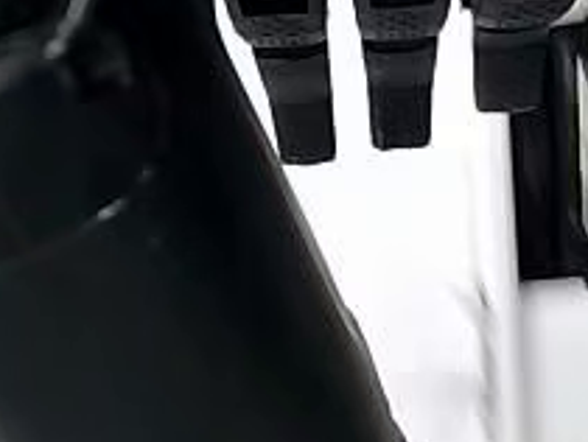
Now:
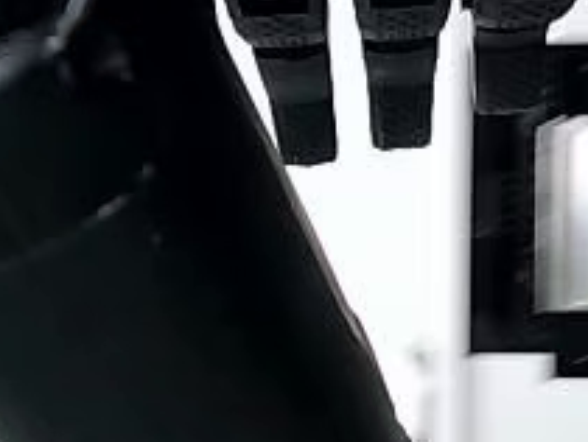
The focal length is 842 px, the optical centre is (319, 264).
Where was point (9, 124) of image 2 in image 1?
on the gripper
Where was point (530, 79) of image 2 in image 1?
on the gripper
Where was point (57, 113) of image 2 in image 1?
on the gripper
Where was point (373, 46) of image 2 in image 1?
on the gripper
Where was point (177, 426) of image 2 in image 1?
on the gripper
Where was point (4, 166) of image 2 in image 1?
on the gripper
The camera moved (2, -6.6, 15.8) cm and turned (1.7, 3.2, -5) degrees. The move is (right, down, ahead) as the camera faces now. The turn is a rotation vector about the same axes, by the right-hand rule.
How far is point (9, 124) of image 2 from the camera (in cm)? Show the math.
In image 1: it moves with the camera, so can't triangulate
Depth ≈ 5.2 cm
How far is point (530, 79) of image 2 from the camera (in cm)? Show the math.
In image 1: it moves with the camera, so can't triangulate
Depth ≈ 17.3 cm
